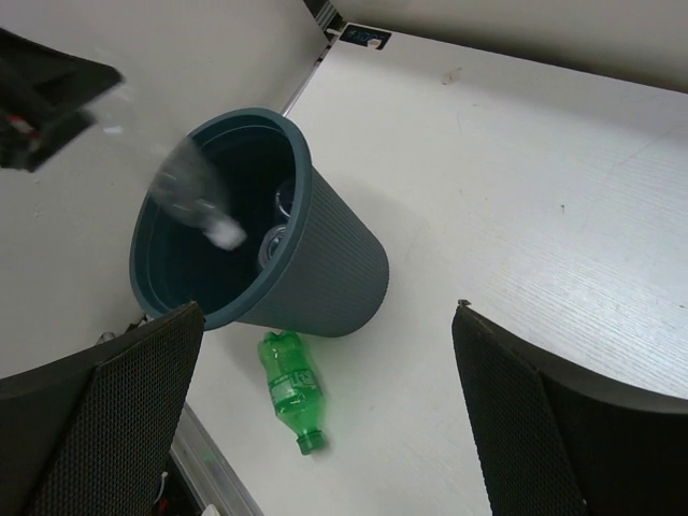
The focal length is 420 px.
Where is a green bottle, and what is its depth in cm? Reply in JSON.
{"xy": [292, 384], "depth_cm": 52.5}
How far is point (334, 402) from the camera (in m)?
0.55
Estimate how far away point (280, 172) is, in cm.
49.4
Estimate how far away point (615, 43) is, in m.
0.47
